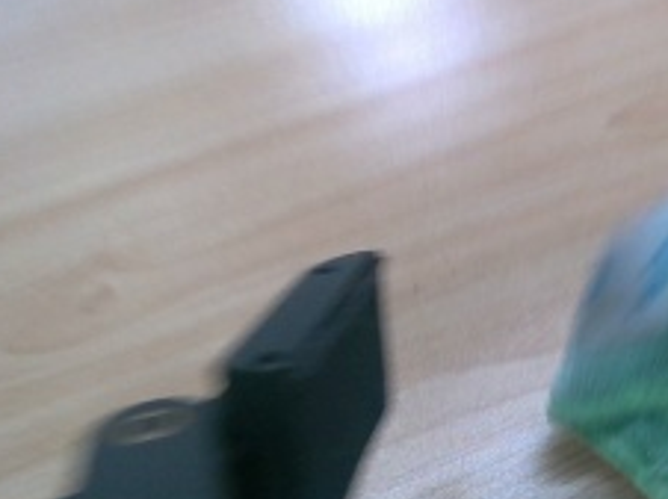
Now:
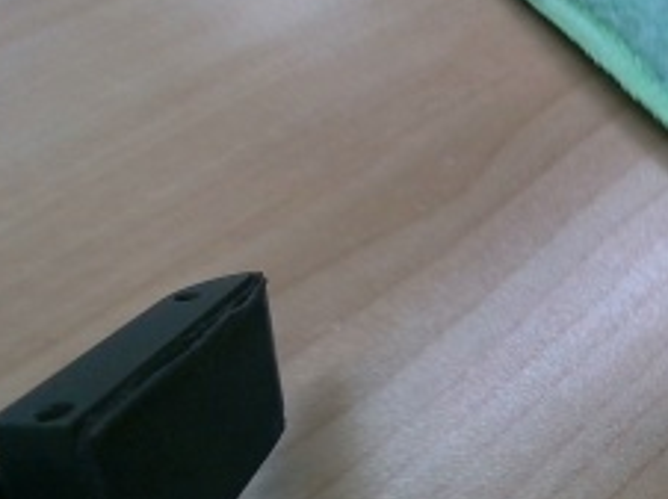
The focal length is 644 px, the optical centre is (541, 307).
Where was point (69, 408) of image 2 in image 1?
on the gripper
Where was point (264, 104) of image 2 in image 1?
out of view
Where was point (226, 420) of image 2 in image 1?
on the gripper
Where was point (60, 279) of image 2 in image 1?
out of view
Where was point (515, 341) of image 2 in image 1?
out of view
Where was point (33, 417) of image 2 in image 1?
on the gripper
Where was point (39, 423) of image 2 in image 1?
on the gripper
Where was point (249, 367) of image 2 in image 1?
on the gripper
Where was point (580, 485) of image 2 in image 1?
out of view
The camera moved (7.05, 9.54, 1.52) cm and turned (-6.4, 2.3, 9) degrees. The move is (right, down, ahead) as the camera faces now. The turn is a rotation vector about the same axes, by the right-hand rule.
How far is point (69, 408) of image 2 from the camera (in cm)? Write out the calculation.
Same point in image 1: it moves with the camera, so can't triangulate
Estimated depth ≈ 5.8 cm
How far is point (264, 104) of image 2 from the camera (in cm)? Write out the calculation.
Same point in image 1: out of view, so can't triangulate
Estimated depth ≈ 13.4 cm
